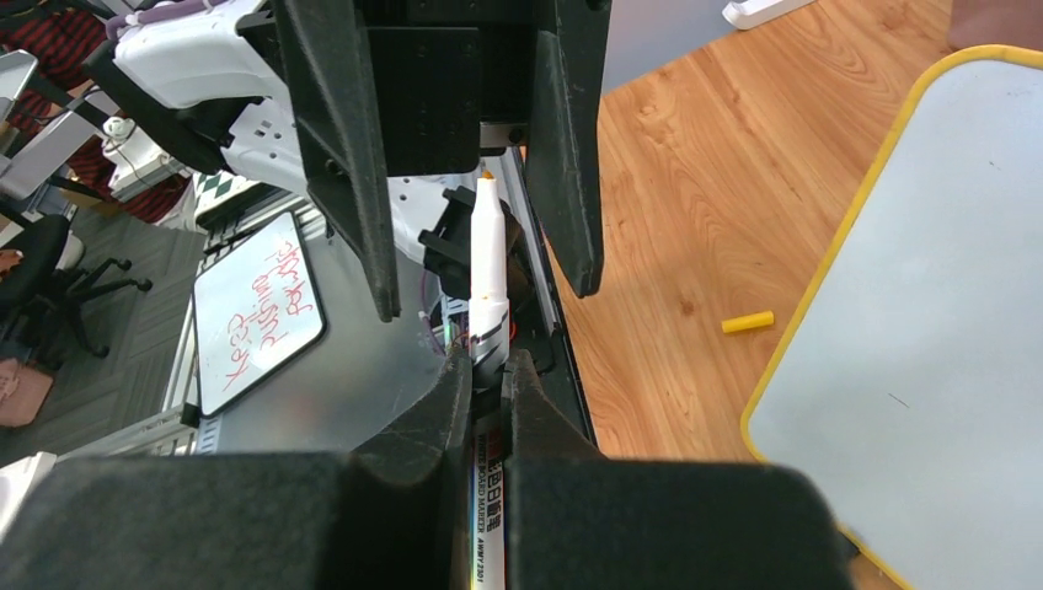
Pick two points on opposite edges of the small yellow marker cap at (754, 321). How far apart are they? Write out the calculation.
Physical size ≈ 4.2 cm
Endpoints: (722, 328), (773, 317)
Size in pixels = √((773 − 722)² + (328 − 317)²) = 52 px
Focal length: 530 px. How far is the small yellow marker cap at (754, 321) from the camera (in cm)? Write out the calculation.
Distance = focal length × physical size / size in pixels = 530 × 4.2 / 52 = 42.8 cm
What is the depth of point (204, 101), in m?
0.425
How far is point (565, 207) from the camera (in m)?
0.139
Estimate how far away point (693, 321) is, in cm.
48.1
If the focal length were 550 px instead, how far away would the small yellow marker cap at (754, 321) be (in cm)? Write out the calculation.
Distance = focal length × physical size / size in pixels = 550 × 4.2 / 52 = 44.4 cm
